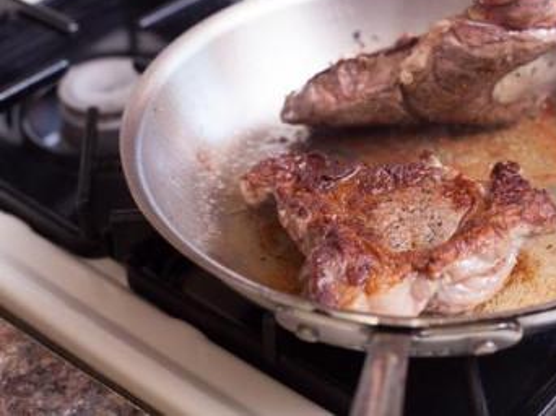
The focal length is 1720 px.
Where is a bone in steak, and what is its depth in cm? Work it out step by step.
Location: (400, 228)
Edges: (247, 202), (553, 225)
Span in the image = sqrt((553 - 247)**2 + (225 - 202)**2) = 307 px
Real span ~ 14.7 cm
Distance = focal length * real span / span in the image = 1720 * 14.7 / 307 = 82.4 cm
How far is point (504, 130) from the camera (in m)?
0.95
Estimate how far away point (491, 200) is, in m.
0.84
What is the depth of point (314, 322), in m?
0.74
